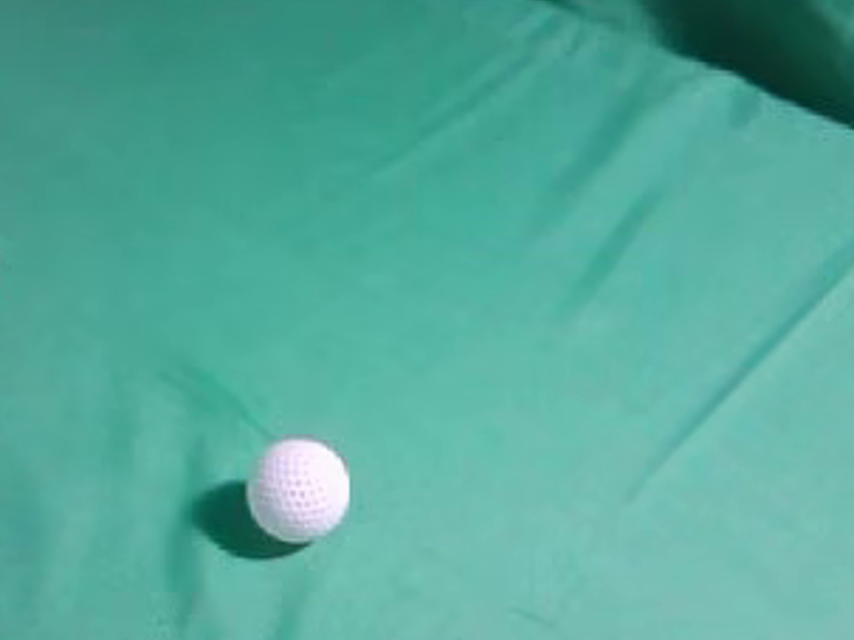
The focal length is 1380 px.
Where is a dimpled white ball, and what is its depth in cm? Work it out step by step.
Position in the image: (297, 489)
Endpoints: (298, 438), (298, 542)
Span in the image = 542 - 438 = 104 px
Real span ≈ 4.0 cm
Depth = focal length · real span / span in the image = 1380 · 4.0 / 104 = 53.1 cm
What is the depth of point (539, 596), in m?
0.523
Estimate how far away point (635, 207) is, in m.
0.682
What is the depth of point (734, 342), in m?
0.612
